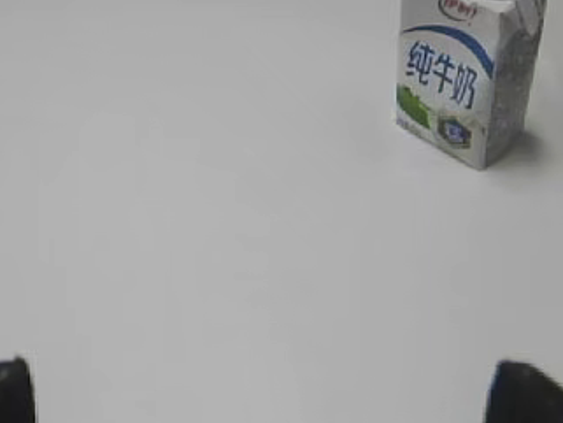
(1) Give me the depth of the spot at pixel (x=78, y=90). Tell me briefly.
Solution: That's 21.7 inches.
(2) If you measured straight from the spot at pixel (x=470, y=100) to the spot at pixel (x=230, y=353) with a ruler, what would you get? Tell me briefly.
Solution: Close to 7.2 inches.
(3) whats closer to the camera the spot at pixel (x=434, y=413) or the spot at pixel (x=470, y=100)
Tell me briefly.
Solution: The spot at pixel (x=434, y=413) is nearer the lens.
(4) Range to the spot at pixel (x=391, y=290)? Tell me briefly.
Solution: Around 17.2 inches.
